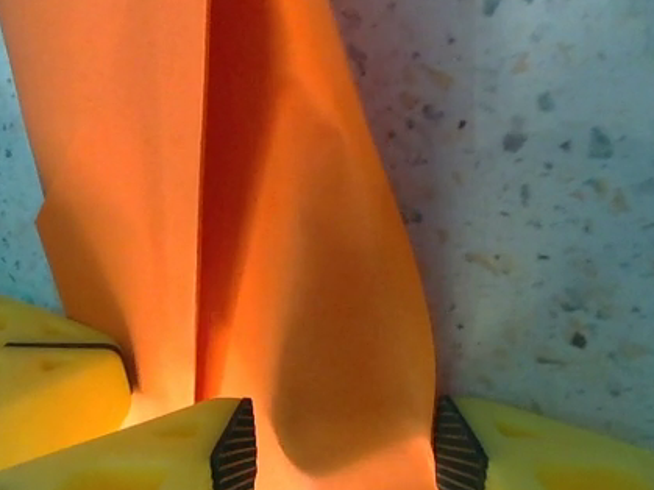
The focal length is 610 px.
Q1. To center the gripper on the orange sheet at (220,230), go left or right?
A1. Left

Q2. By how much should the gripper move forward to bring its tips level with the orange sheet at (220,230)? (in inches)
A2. 0.8 inches

